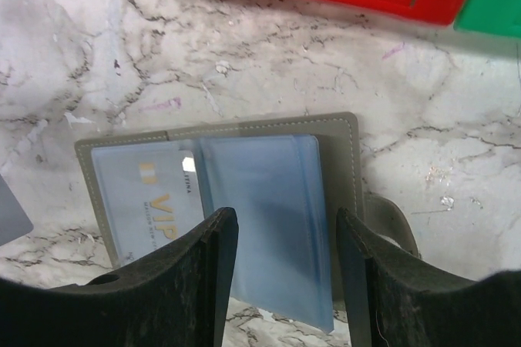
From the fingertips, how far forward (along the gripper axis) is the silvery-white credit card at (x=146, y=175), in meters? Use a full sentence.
Looking down the gripper's axis, the fingertips are behind the silvery-white credit card at (x=146, y=175) by 0.034 m.
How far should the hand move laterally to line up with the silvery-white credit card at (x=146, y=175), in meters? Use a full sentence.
The lateral shift required before the jaws line up with the silvery-white credit card at (x=146, y=175) is 0.076 m left.
